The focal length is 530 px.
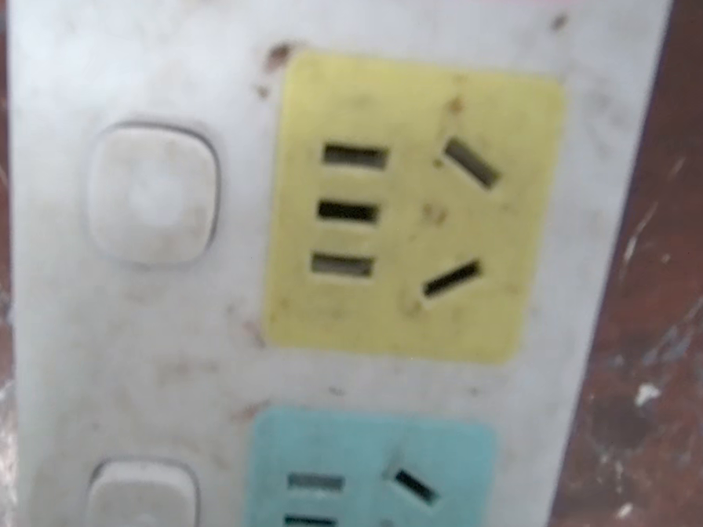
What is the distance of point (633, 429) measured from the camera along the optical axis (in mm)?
118

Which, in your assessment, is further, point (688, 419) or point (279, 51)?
point (688, 419)

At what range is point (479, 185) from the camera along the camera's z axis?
0.070 metres

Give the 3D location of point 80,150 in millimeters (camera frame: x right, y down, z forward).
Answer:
(-32, -13, 59)

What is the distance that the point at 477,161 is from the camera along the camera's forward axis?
0.069 metres

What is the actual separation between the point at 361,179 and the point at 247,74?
18mm

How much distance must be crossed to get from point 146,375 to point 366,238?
0.033m

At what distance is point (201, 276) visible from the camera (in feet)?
0.211

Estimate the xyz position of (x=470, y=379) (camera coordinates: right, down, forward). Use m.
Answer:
(0.015, 0.015, 0.074)

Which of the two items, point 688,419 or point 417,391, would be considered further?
point 688,419

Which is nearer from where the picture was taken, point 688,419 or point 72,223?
point 72,223

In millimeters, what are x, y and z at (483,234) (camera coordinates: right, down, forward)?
(16, -3, 71)

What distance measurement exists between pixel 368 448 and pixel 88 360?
0.128 feet

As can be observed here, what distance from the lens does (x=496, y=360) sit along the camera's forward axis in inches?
2.94

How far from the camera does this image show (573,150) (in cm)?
7.2

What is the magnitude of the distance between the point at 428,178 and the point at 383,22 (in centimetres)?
1.8

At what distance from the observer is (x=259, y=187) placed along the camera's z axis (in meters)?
0.064

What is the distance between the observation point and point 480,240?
7.1 cm

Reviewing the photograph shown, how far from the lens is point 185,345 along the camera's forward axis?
6.5 centimetres

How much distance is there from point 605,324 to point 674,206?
2.3cm
